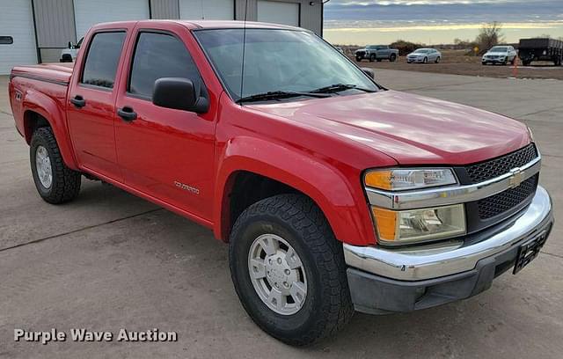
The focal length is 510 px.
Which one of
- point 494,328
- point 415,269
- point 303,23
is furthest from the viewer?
point 303,23

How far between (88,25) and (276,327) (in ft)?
81.5

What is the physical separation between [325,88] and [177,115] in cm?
106

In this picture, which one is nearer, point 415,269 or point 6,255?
point 415,269

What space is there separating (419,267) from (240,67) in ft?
6.03

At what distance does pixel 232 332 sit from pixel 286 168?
1.05 meters

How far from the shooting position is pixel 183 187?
11.5 ft

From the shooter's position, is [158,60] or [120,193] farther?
[120,193]

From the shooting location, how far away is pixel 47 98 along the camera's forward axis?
16.4 ft

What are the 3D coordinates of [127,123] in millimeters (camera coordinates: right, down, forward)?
(-1160, -422, 3850)

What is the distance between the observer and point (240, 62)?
3453 millimetres

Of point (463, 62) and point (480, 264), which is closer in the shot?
point (480, 264)

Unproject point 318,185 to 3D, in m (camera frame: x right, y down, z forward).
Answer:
(0.18, 0.03, 2.48)

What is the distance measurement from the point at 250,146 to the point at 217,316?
109 centimetres

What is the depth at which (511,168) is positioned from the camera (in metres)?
2.73

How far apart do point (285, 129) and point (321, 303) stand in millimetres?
919

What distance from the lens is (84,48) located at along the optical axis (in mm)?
4684

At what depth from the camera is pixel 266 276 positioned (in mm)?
2920

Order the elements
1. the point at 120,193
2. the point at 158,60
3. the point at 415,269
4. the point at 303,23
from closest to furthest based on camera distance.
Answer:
the point at 415,269, the point at 158,60, the point at 120,193, the point at 303,23

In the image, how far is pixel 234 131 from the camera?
3.02m

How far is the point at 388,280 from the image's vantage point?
2334mm

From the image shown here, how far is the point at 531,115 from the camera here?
1154cm

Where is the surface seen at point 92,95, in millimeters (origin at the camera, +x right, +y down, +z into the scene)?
(-1592, -709, 4297)
